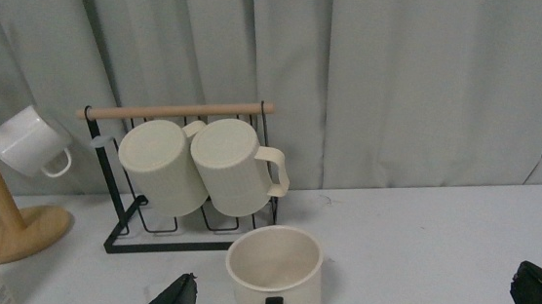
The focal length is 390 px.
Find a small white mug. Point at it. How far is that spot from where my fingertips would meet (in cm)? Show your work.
Where the fingertips would meet: at (337, 276), depth ≈ 10.0 cm
Small white mug: at (230, 159), depth ≈ 41.1 cm
Ahead = object depth - fingertip depth = 41.1 - 10.0 = 31.1 cm
Right of the fingertips ≈ -8.9 cm
Down from the fingertips ≈ -5.4 cm
Total distance = sqrt(ahead^2 + right^2 + down^2) = sqrt(31.1^2 + (-8.9)^2 + (-5.4)^2) = 32.8 cm
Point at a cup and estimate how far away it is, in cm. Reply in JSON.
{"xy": [273, 261], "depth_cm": 43.2}
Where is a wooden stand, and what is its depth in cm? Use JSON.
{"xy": [28, 230], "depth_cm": 54.0}
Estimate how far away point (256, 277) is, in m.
0.431
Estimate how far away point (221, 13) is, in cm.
45.9
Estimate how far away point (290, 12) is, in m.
0.465
